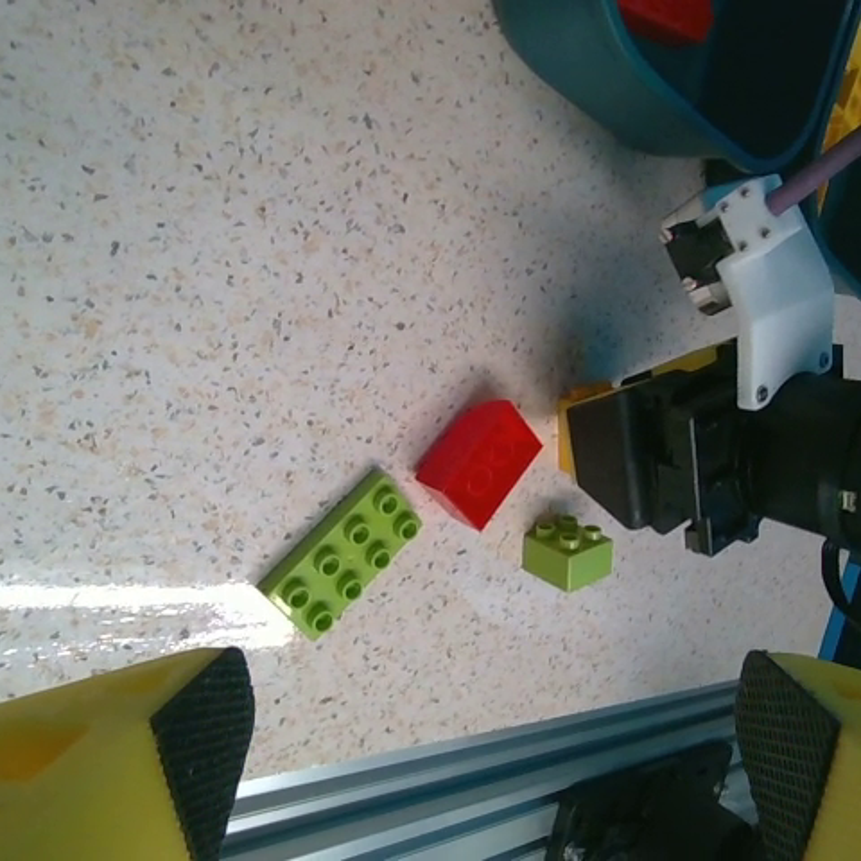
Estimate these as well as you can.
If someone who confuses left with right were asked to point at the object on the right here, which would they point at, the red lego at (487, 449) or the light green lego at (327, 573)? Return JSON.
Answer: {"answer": "the light green lego"}
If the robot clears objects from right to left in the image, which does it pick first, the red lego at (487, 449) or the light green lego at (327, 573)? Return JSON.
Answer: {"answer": "the red lego"}
